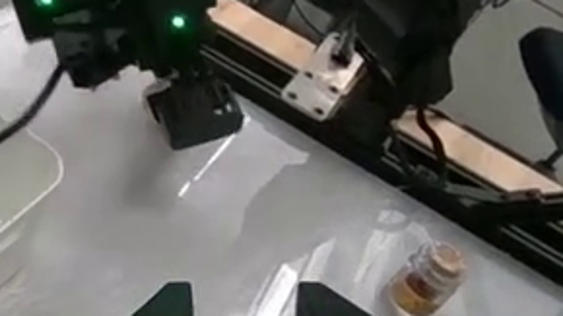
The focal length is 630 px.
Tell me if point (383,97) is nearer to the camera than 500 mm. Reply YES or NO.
NO

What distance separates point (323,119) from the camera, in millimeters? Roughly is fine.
613

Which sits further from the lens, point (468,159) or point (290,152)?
point (468,159)

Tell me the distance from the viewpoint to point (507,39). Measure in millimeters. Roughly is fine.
3110

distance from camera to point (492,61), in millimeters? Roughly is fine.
2865

